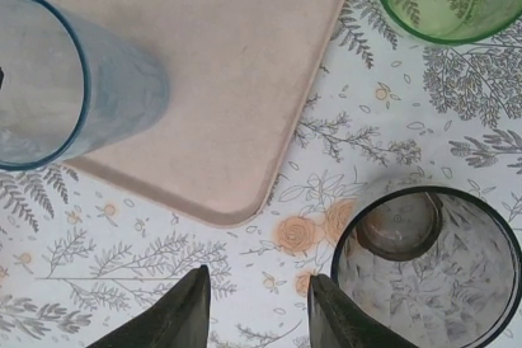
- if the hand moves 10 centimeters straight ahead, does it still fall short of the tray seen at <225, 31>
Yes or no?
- yes
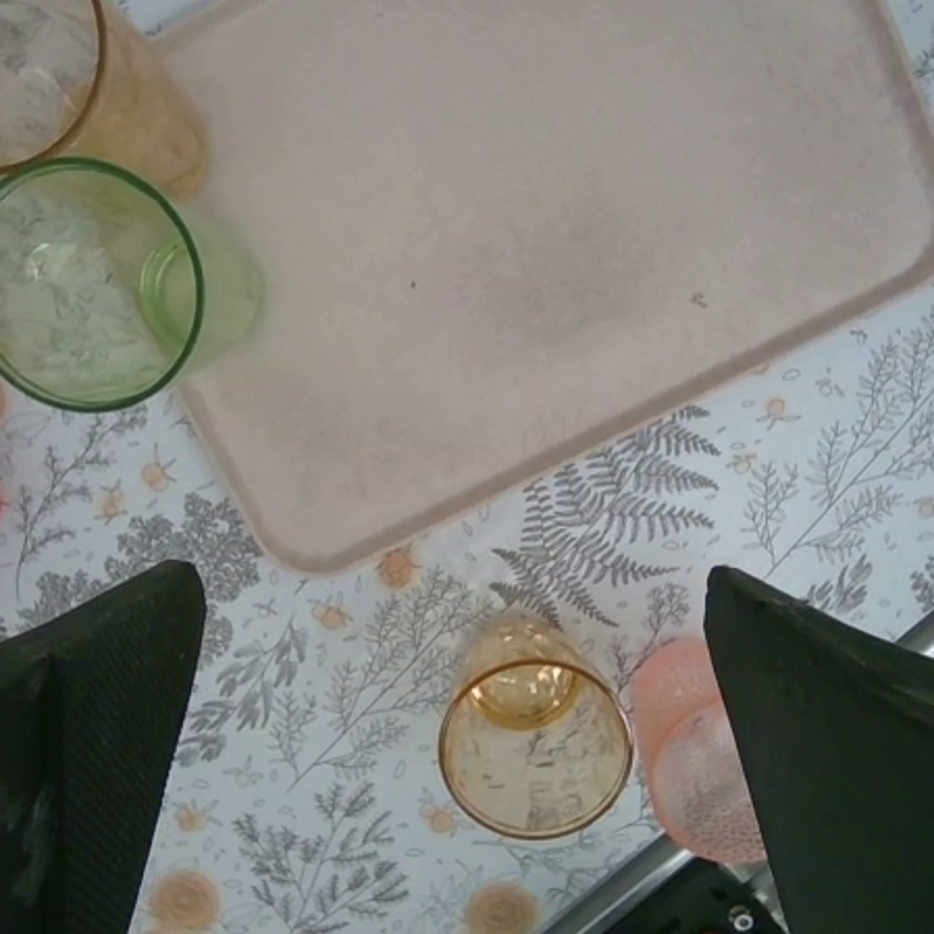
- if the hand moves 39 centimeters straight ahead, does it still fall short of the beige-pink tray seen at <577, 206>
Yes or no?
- no
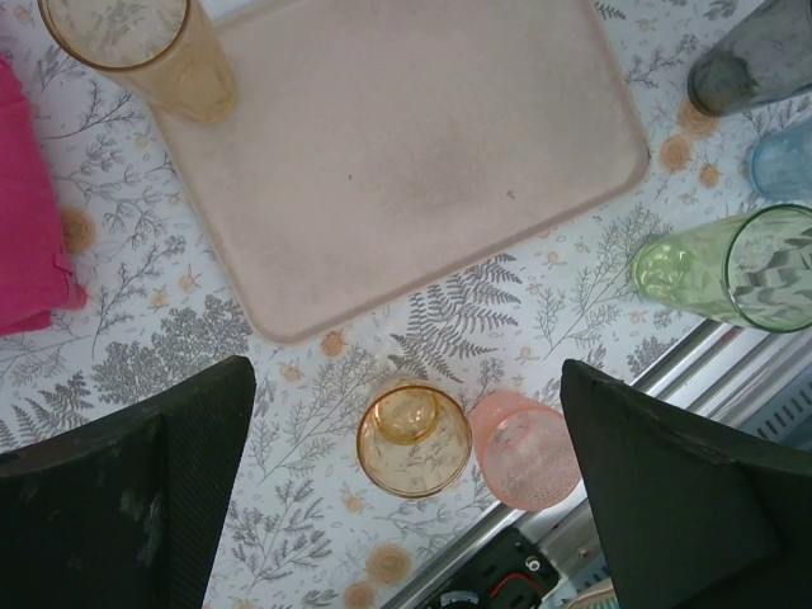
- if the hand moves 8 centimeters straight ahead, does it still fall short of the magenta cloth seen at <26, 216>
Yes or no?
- yes
